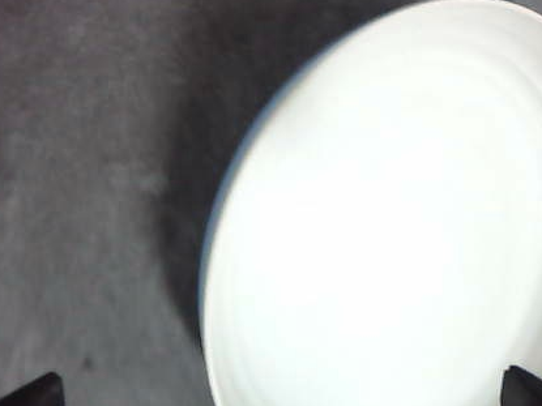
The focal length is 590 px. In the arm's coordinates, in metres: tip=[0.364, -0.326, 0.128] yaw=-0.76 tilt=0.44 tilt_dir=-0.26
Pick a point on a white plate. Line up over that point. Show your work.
White plate: at (422, 217)
Going straight down, the gripper lands at: (183, 285)
Gap right in the image ≈ 0.097 m
Gap up in the image ≈ 0.022 m
Image right, in the arm's axes = (cos(yaw), sin(yaw)) = (cos(-0.76), sin(-0.76)) = (0.725, -0.689)
Image up, in the arm's axes = (-sin(yaw), cos(yaw)) = (0.689, 0.725)
Move = gap right × image right + gap up × image up = 0.097 × (0.725, -0.689) + 0.022 × (0.689, 0.725) = (0.085, -0.051) m
Goal = tip + move = (0.364, -0.326) + (0.085, -0.051) = (0.449, -0.377) m
Distance to move = √(0.085² + (-0.051)²) = 0.099 m
Lined up already (within 0.02 m)? 0.099 ≥ 0.02, so no
